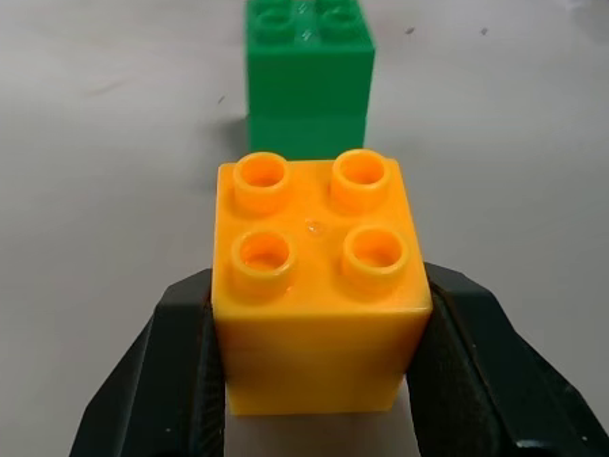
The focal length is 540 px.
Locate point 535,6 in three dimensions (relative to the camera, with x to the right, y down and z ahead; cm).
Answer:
(9.4, -9.2, 23.1)

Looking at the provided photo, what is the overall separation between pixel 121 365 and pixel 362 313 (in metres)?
0.034

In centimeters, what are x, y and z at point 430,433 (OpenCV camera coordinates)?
(1.9, 3.2, 8.3)

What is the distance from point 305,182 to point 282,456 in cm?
4.5

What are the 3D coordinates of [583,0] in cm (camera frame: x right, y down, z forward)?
(11.7, -9.6, 23.8)

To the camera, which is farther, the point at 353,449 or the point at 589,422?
the point at 353,449

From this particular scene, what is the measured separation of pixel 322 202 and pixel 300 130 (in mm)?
55

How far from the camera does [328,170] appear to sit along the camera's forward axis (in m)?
0.095

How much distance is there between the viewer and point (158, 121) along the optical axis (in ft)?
0.518

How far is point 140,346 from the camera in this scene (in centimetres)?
7.0

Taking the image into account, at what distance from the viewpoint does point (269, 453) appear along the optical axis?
0.083 metres

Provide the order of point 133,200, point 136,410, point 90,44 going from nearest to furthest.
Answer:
point 136,410, point 133,200, point 90,44

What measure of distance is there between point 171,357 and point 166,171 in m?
0.084

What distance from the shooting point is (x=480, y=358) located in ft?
0.217

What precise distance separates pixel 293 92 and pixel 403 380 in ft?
0.243

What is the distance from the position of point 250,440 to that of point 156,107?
0.369 ft

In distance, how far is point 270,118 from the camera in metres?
0.138

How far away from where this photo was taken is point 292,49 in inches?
4.87

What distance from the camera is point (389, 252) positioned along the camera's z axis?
8.2 cm

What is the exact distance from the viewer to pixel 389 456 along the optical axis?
0.275ft

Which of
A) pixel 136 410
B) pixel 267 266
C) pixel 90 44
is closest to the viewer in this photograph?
pixel 136 410

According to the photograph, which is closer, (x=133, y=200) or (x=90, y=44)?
(x=133, y=200)

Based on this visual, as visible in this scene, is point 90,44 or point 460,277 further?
point 90,44
